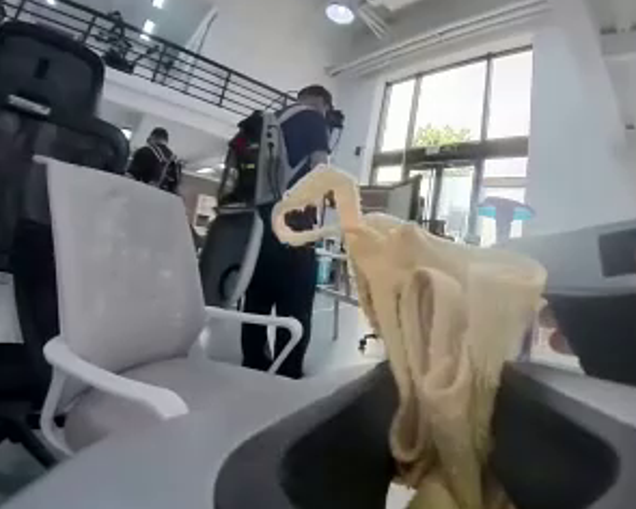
From the lens, the crumpled yellow cloth at [458, 326] is about 0.3 feet away.
The spot at [432, 83] is at a depth of 16.8 feet.
From the look of it, the spot at [555, 44] is 10.2 feet from the camera.
From the viewpoint of this photo, the spot at [475, 1] is 12.4 feet away.
In this image, the depth of the spot at [408, 39] is roughly 15.3 feet.
Between the spot at [171, 197] and the spot at [578, 93], the one more in the foreground is the spot at [171, 197].
